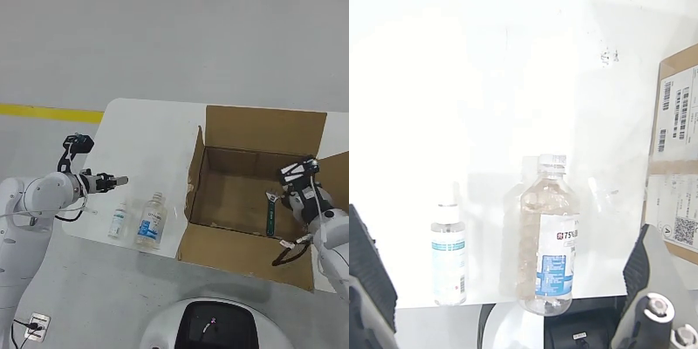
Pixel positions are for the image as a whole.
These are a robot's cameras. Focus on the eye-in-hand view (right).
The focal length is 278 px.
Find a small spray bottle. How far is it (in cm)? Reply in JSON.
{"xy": [447, 252], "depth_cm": 30.2}
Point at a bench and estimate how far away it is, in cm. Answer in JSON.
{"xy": [432, 50], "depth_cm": 29.5}
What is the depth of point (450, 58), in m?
0.30
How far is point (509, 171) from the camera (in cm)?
33.5
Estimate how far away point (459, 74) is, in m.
0.30
